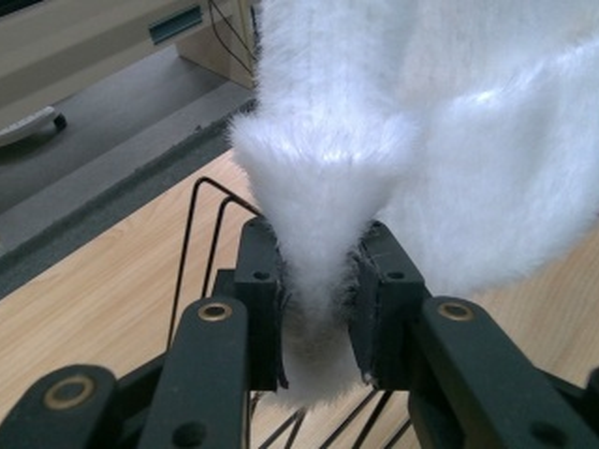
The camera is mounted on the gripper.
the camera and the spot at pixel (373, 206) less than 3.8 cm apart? no
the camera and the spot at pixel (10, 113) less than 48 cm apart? no
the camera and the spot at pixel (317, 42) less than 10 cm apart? yes
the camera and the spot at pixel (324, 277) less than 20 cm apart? yes
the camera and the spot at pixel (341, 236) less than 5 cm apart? no
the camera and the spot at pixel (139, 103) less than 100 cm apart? no
